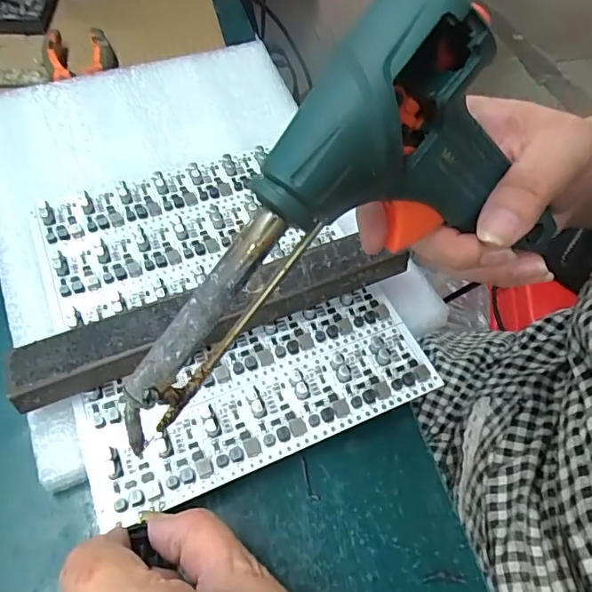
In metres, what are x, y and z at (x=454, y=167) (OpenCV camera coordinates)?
(0.060, -0.048, 0.189)

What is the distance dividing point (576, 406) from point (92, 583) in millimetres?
222

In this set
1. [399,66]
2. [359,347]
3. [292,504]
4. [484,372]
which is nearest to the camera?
[399,66]

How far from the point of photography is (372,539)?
0.760ft

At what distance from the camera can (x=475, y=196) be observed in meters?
0.20

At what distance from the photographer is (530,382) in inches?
13.59

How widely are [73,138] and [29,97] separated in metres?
0.04

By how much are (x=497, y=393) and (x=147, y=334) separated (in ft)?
0.81

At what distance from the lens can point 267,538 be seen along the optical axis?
0.755 ft

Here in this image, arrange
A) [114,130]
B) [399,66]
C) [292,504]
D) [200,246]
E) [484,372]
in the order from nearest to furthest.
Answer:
[399,66], [292,504], [200,246], [114,130], [484,372]

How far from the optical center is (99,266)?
11.25 inches

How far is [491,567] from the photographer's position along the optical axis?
0.910 feet

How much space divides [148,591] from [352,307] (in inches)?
6.93

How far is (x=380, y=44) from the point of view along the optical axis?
0.509ft

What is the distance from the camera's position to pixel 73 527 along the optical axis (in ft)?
0.75

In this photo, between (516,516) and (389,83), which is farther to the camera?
(516,516)

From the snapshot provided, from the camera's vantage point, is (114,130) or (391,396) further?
(114,130)

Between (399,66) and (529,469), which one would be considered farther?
(529,469)

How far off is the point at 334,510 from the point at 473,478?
0.12 meters

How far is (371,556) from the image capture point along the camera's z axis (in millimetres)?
227

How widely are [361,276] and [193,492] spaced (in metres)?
0.14

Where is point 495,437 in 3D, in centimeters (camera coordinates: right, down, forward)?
(12.8, 9.1, 32.2)

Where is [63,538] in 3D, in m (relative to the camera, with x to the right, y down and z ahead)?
(-0.105, 0.109, 0.226)
